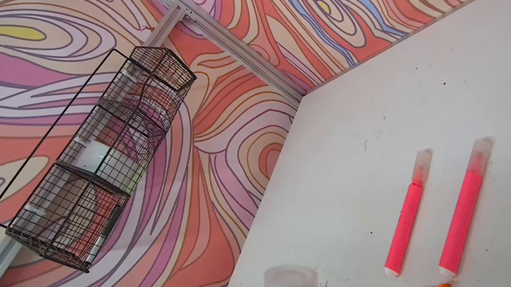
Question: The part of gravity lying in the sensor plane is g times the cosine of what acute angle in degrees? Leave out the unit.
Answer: 17

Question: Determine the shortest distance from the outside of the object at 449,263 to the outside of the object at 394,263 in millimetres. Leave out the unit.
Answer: 44

